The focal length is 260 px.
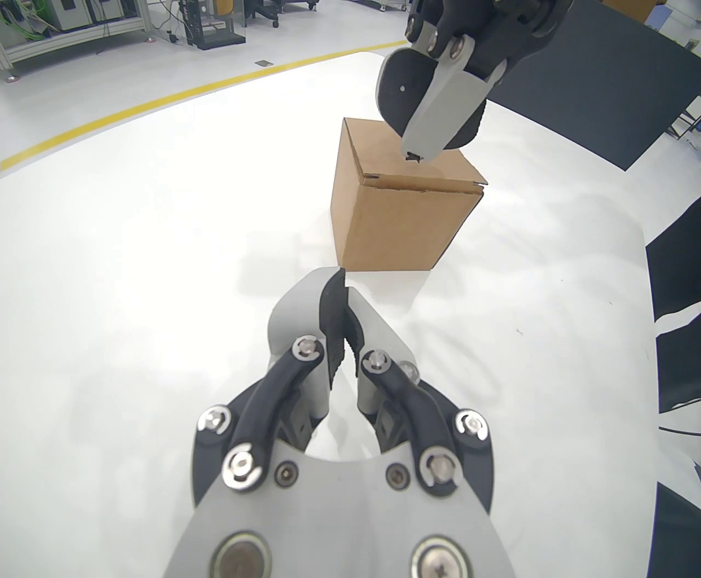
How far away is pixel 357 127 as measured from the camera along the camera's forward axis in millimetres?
186

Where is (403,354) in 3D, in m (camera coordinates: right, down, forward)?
(0.022, 0.022, 0.094)

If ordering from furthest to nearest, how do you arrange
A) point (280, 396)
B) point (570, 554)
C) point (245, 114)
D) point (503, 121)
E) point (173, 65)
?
point (173, 65), point (503, 121), point (245, 114), point (570, 554), point (280, 396)

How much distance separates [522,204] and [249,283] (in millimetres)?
329

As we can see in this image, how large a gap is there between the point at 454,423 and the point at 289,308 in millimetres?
65

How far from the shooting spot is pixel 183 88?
5.432 ft

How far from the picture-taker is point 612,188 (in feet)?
1.255

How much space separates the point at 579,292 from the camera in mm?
243

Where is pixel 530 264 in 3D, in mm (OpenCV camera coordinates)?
(188, -28, 255)

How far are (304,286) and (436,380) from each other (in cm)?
12.4

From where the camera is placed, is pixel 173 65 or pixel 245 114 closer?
pixel 245 114

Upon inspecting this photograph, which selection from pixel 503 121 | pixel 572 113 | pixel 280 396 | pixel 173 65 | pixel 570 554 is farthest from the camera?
pixel 173 65

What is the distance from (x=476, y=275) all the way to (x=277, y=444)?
0.227 meters

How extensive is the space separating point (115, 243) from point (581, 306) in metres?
0.411

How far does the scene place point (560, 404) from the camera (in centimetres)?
17.9

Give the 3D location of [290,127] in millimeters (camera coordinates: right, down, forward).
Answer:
(-66, -211, 329)

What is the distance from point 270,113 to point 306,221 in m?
0.209

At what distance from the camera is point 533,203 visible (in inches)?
12.49

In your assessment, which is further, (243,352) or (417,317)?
(417,317)

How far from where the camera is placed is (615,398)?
0.613ft

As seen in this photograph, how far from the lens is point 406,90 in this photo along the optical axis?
0.129 metres

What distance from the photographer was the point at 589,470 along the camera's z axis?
0.156 m

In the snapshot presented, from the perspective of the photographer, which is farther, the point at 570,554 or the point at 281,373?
the point at 570,554
